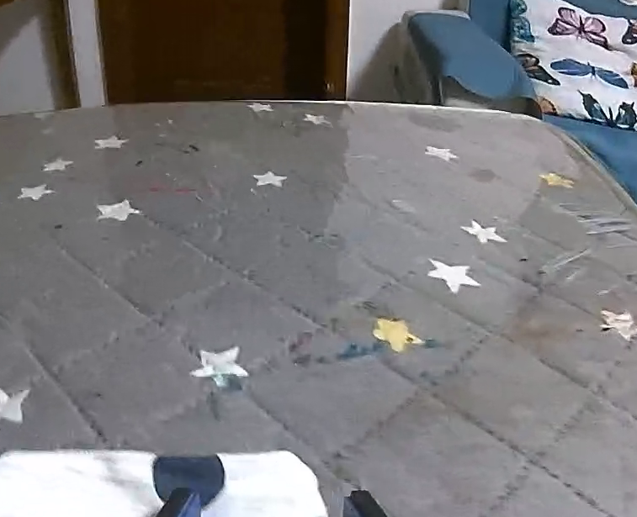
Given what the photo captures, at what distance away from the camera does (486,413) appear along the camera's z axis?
225mm

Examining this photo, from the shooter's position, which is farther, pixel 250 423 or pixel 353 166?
pixel 353 166

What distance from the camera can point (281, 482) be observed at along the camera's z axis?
0.485 ft

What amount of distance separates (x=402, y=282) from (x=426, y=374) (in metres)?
0.066

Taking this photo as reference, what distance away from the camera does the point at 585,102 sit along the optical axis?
1.680 m

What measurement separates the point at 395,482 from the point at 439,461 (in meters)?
0.019

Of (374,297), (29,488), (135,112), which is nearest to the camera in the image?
(29,488)

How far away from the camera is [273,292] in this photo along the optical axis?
11.34 inches

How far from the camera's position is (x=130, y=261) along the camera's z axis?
30.9 centimetres

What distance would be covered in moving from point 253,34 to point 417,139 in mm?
2015

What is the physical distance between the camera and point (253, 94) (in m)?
2.426

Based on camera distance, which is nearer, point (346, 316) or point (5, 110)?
point (346, 316)

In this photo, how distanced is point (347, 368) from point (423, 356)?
33mm

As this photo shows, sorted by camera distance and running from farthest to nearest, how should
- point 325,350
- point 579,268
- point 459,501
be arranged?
1. point 579,268
2. point 325,350
3. point 459,501

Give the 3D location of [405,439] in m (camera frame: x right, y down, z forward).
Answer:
(0.031, 0.063, 0.212)

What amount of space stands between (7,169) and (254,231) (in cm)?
21.9

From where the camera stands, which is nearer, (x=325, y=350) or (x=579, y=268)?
(x=325, y=350)

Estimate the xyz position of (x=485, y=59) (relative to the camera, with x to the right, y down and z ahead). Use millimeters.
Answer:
(386, -466, 1353)

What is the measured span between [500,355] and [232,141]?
0.275 meters

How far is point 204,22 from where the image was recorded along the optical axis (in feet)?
7.475

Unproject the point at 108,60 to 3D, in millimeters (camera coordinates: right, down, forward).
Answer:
(-757, -757, 2142)

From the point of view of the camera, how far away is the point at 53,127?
1.641 feet

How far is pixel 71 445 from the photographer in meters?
0.201
